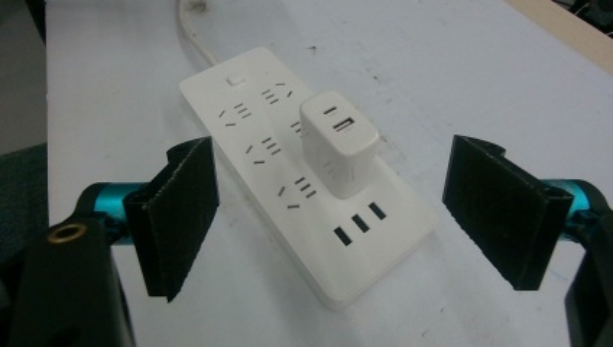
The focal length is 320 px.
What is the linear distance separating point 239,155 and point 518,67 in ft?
0.938

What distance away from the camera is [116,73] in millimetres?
311

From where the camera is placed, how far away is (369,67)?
31.0 cm

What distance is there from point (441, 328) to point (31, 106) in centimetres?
144.9

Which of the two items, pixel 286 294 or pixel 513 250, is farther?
pixel 286 294

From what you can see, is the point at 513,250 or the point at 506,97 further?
the point at 506,97

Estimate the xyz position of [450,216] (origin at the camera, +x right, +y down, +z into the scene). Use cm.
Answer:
(10.3, 3.1, 22.4)

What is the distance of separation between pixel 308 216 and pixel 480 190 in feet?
0.376

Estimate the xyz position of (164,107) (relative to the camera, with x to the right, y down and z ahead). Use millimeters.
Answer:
(-129, -59, 284)

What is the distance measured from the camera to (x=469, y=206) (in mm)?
98

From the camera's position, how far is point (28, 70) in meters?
1.216

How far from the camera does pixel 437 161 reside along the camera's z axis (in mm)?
249

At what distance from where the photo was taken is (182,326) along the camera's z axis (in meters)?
0.188

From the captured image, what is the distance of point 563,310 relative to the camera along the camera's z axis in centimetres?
19.0

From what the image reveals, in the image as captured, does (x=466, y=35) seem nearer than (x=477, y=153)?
No

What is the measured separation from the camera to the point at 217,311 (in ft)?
0.629

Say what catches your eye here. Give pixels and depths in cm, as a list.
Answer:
- charger (340,145): 16.3 cm

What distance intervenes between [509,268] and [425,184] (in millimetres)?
160
